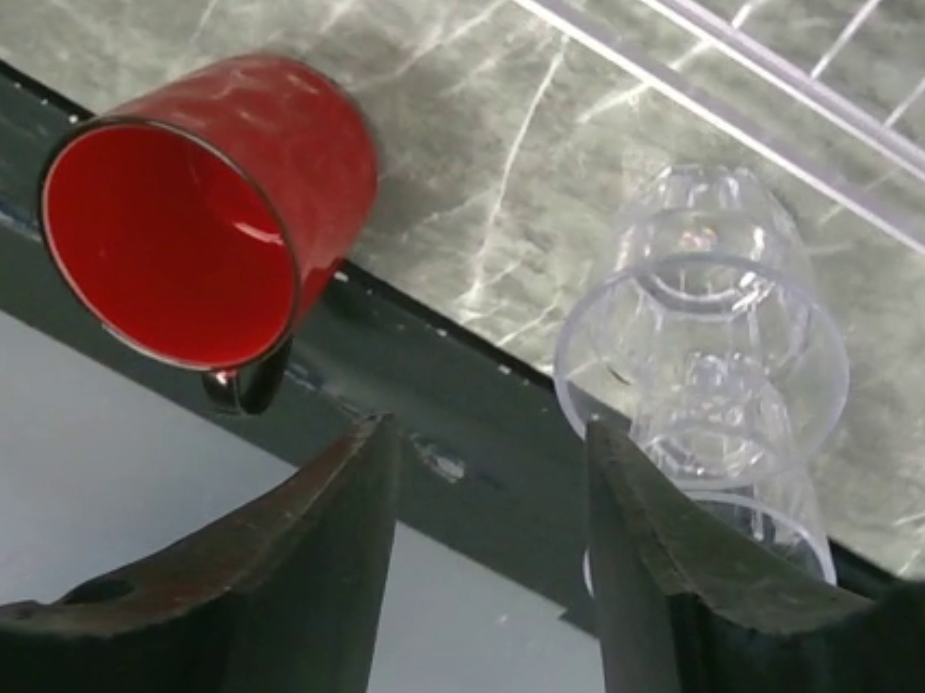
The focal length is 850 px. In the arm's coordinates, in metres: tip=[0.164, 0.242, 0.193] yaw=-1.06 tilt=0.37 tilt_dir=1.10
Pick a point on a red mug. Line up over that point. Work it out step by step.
Red mug: at (204, 206)
Spot straight below the gripper: (618, 110)
Error right in the picture ~ -0.160 m
Error up in the picture ~ -0.041 m
Picture right, in the arm's axes = (cos(yaw), sin(yaw)) = (cos(-1.06), sin(-1.06)) = (0.489, -0.872)
Picture up, in the arm's axes = (-sin(yaw), cos(yaw)) = (0.872, 0.489)
Move = error right * picture right + error up * picture up = -0.160 * (0.489, -0.872) + (-0.041) * (0.872, 0.489) = (-0.114, 0.119) m
Goal = tip + move = (0.164, 0.242) + (-0.114, 0.119) = (0.050, 0.361) m
Distance to move = sqrt((-0.114)**2 + 0.119**2) = 0.165 m
Lined up already (within 0.02 m)? 0.165 >= 0.02, so no
